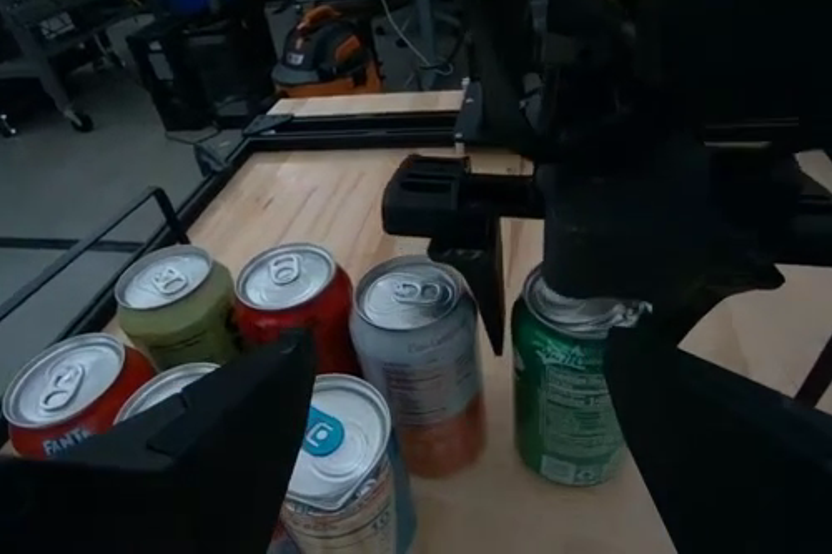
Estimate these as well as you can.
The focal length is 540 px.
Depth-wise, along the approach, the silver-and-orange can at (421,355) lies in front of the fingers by 5.2 inches.
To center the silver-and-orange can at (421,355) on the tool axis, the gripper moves 0.3 inches left and 3.0 inches down.
